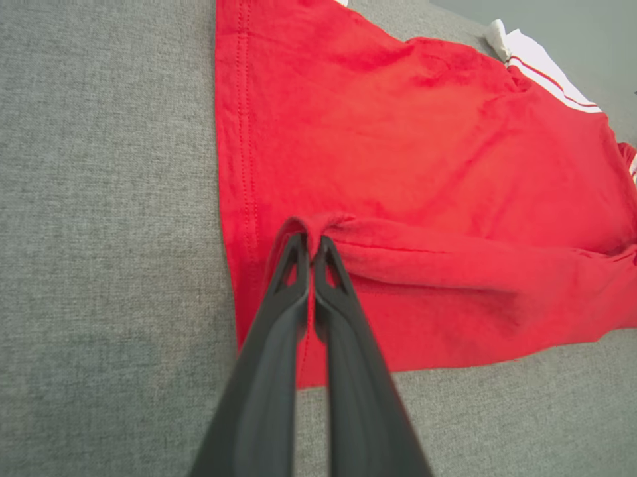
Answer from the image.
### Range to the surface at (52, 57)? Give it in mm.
133 millimetres

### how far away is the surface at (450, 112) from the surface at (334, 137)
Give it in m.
0.102 metres

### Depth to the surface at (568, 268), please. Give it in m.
0.211 metres

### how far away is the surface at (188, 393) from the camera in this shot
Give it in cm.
12.4 centimetres

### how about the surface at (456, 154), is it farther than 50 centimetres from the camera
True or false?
false

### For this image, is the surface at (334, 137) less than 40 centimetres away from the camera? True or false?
true

